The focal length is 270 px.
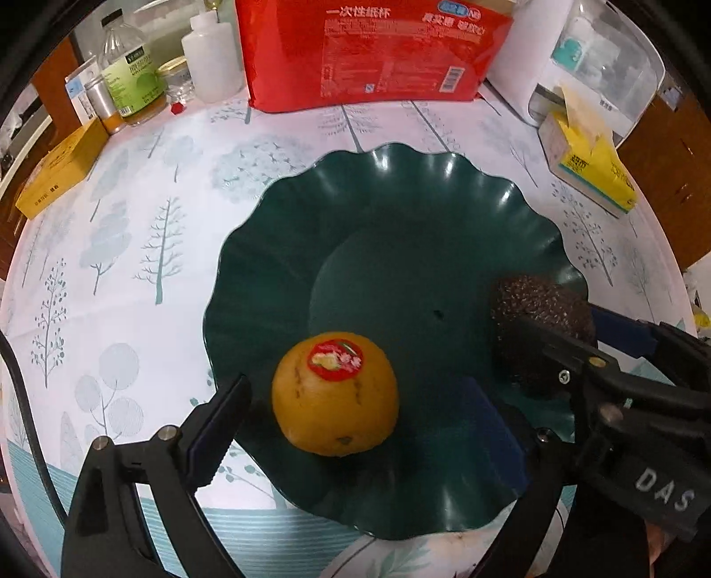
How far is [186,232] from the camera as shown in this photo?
6.67 inches

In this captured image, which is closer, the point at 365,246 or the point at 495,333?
the point at 495,333

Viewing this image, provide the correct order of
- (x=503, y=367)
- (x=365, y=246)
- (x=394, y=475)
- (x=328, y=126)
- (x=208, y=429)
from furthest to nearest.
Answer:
(x=328, y=126)
(x=365, y=246)
(x=503, y=367)
(x=394, y=475)
(x=208, y=429)

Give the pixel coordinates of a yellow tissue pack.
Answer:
(591, 174)

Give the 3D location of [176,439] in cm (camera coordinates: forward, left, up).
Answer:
(6.2, 5.4, -4.2)

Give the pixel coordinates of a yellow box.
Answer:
[58, 174]

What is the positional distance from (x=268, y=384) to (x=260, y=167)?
0.168m

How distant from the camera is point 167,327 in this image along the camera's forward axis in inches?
5.70

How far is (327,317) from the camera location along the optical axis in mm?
150

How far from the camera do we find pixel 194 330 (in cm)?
14.6

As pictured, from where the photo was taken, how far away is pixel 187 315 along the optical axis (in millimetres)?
149

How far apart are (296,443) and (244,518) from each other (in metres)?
0.080

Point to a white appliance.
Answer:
(577,58)

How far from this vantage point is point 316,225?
16.4 centimetres

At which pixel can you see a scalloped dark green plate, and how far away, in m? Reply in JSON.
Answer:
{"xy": [400, 213], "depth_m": 0.175}

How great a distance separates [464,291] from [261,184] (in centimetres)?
16.4

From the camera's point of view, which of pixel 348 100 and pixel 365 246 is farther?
pixel 348 100

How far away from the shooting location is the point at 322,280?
0.516ft

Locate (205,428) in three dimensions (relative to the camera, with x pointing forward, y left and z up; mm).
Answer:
(71, 47, -40)

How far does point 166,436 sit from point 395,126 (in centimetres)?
28.6

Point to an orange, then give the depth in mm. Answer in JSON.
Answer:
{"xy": [336, 393], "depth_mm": 88}

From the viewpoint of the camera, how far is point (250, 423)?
0.365 ft
